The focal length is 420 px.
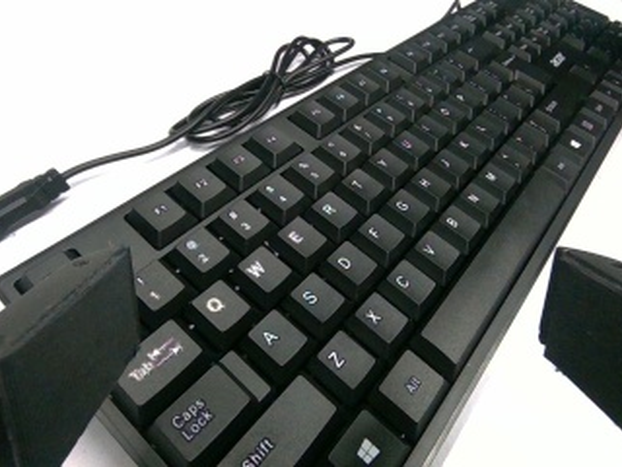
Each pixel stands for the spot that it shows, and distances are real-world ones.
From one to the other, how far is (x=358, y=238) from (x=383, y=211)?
19 mm

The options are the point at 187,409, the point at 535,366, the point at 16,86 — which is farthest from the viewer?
the point at 16,86

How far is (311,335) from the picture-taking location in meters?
0.133

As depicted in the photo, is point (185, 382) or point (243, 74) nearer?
point (185, 382)

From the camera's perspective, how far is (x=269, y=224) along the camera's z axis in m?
0.150

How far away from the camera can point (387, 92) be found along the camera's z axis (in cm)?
22.0

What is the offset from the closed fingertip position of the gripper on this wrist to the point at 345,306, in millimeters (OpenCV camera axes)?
(4, 16, 24)

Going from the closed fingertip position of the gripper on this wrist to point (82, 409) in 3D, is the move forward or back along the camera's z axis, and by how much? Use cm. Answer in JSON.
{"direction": "back", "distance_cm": 4.7}

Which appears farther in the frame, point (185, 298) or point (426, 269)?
point (426, 269)

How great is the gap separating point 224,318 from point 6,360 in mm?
76

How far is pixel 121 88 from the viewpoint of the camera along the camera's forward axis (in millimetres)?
216

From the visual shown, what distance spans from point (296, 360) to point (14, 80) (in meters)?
0.201

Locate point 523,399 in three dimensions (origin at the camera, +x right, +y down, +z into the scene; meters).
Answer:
(0.073, 0.057, 0.146)

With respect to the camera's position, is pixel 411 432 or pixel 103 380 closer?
pixel 103 380

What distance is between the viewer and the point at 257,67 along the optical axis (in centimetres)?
24.7

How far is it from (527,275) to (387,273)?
5.7 centimetres

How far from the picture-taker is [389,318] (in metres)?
0.137

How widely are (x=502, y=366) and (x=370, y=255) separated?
0.202ft

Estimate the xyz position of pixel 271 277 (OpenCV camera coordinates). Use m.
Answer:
(-0.013, 0.014, 0.137)

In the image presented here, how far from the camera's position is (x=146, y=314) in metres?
0.124

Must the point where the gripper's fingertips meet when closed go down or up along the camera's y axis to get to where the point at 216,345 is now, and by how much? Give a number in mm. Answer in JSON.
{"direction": "down", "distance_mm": 25}

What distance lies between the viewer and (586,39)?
30.3cm

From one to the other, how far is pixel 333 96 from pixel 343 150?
1.49 inches

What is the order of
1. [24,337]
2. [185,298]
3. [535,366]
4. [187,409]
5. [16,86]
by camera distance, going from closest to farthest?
[24,337], [187,409], [185,298], [535,366], [16,86]

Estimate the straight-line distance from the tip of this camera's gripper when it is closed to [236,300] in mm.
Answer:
37

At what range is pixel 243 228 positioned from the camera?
14.7 cm

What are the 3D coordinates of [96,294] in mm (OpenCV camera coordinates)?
(-36, 10, 70)
